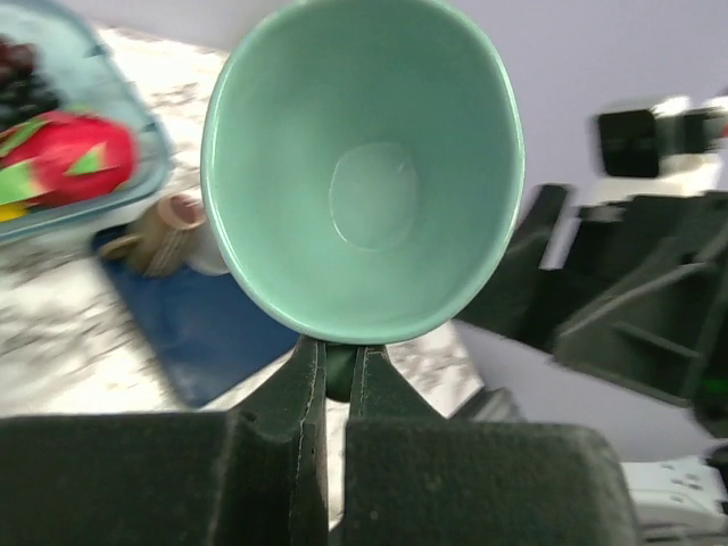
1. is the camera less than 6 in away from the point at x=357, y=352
yes
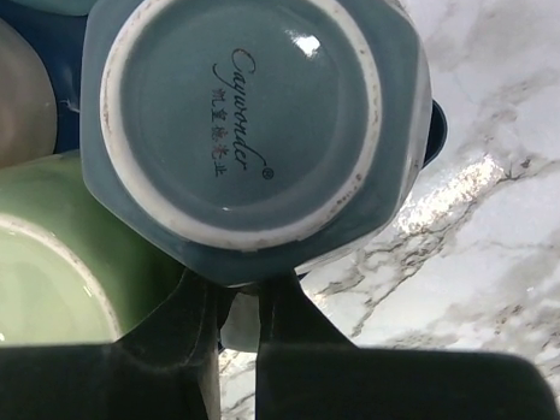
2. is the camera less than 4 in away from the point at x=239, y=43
yes
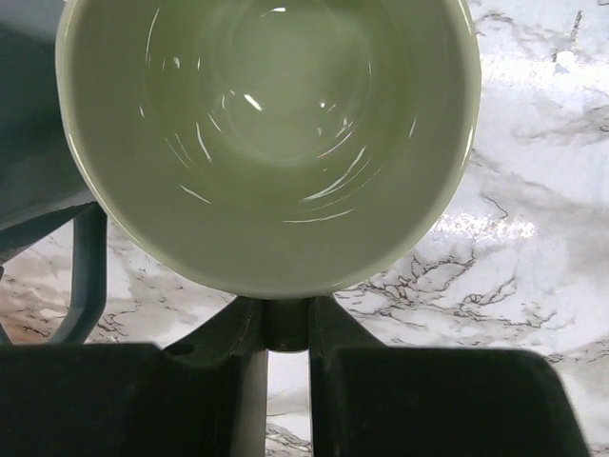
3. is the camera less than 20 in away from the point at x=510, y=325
yes
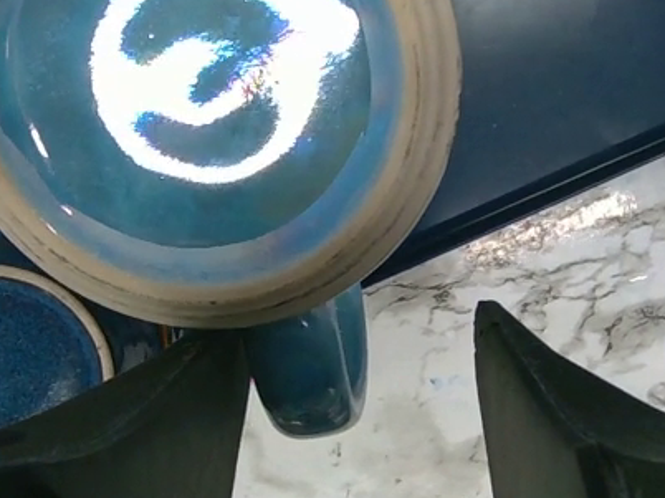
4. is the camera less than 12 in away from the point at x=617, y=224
yes
